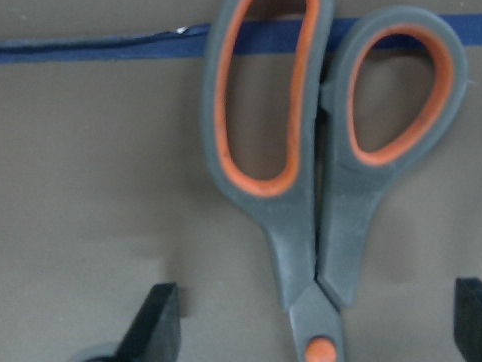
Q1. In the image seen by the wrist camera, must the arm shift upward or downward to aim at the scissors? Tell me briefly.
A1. Move up in the image.

